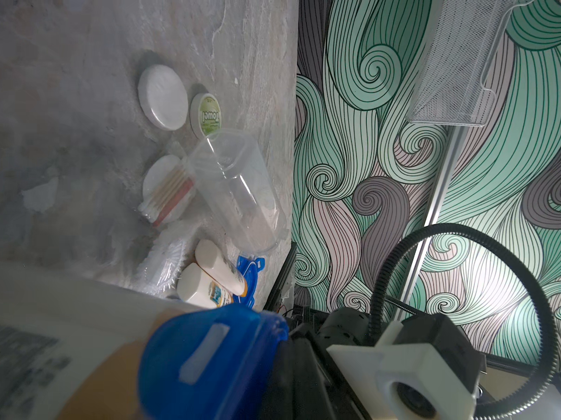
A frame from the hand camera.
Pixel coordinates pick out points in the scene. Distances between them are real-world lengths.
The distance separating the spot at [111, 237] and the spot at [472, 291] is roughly 0.965 m.
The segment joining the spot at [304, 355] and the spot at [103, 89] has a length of 0.190 m.
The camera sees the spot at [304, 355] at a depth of 0.081 m.
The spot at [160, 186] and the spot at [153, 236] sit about 0.042 m from each other.
